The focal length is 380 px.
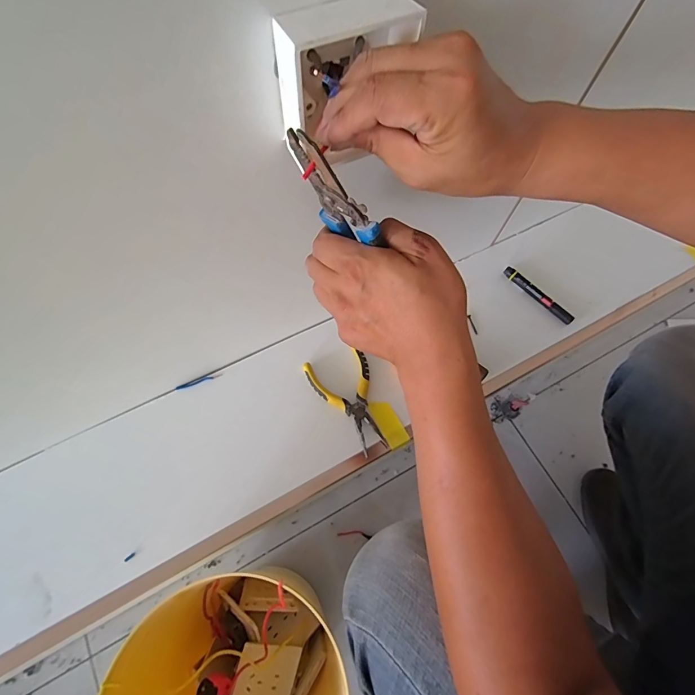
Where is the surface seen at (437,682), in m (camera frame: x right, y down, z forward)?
(0.063, 0.236, 0.267)

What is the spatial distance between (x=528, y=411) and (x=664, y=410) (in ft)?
1.184

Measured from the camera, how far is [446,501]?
0.246 meters

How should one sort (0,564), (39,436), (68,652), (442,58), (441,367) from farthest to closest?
(68,652)
(39,436)
(0,564)
(441,367)
(442,58)

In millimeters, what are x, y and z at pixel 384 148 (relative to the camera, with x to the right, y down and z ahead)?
(24, -126, 241)

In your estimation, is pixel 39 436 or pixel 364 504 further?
pixel 364 504

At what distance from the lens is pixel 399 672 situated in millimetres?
278

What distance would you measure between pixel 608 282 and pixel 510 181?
0.508 m

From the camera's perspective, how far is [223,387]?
55.1 cm

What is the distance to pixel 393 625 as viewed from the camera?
0.285m

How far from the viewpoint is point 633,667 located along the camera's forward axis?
37.1cm

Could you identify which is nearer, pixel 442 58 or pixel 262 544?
pixel 442 58

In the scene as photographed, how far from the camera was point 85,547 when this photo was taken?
0.469 metres

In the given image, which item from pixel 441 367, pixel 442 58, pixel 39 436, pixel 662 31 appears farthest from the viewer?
pixel 662 31

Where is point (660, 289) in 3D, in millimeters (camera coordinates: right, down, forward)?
(516, -96, 624)

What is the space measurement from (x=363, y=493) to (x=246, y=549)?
22.4 centimetres

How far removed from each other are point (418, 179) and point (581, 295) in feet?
1.684

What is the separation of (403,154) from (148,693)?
1.945ft

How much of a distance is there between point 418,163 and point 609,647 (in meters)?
0.496

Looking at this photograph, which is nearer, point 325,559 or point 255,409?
point 255,409

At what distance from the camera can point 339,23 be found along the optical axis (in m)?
0.209

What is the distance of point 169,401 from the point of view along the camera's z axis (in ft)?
1.748

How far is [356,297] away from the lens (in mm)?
281
